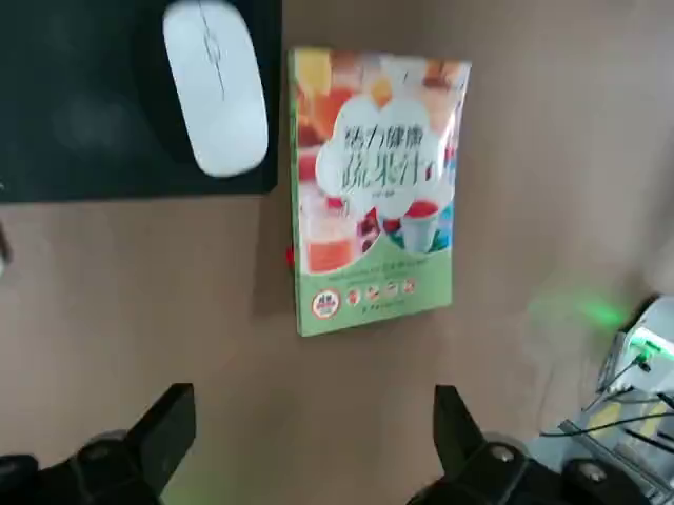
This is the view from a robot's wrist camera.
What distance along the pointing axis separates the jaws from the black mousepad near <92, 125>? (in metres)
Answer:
Roughly 0.122 metres.
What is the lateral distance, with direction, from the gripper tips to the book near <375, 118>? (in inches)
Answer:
1.4 inches to the right to line up with the book near <375, 118>.
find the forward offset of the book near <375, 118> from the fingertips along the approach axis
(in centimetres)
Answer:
About 21.6 centimetres along the axis.
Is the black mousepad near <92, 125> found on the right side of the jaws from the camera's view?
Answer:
no
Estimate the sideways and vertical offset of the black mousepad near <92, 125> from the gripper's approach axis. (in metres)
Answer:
In the gripper's frame, pointing the fingers straight at the black mousepad near <92, 125> calls for a shift of 0.155 metres to the left and 0.123 metres up.
